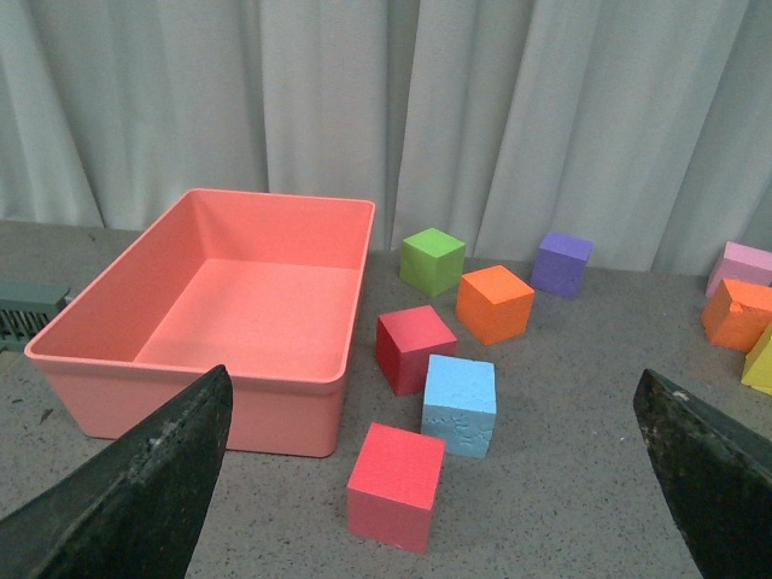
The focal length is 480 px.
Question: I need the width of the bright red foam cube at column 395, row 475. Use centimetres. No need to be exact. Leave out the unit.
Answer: 6

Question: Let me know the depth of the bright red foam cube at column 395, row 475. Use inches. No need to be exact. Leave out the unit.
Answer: 13

